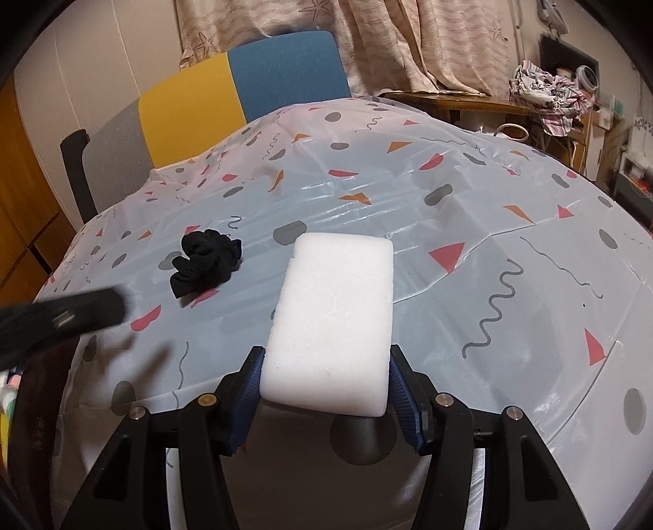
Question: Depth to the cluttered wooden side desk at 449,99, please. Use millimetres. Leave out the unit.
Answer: 555

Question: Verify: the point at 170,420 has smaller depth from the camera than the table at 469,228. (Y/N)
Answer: Y

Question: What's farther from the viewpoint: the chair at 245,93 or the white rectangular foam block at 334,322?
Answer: chair

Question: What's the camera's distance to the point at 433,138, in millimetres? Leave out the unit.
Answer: 289

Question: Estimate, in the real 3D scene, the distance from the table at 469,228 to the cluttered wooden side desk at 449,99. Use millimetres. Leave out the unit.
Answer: 728

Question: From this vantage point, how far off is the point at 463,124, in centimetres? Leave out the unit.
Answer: 68.2

